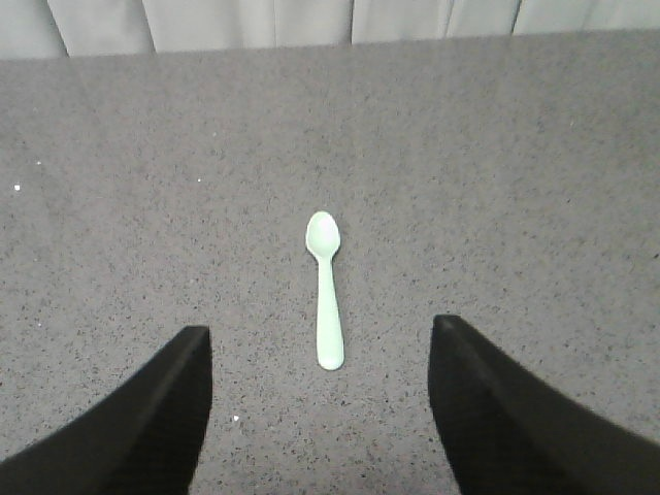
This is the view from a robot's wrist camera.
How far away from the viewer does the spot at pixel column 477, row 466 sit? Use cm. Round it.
9
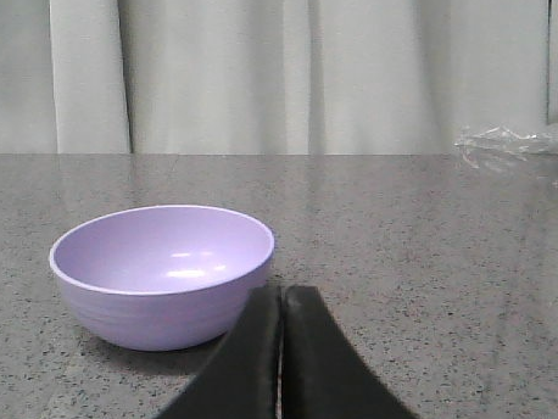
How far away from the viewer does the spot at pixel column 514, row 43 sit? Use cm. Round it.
78
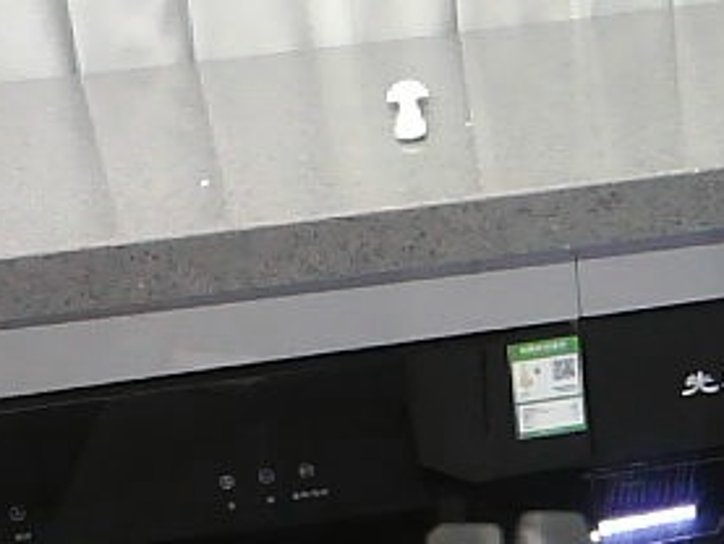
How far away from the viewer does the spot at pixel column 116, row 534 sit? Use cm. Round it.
82
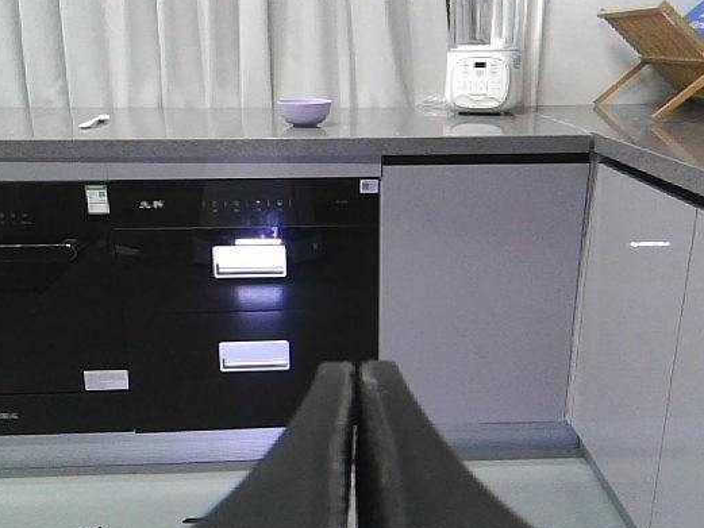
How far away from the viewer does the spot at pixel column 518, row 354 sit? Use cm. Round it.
163
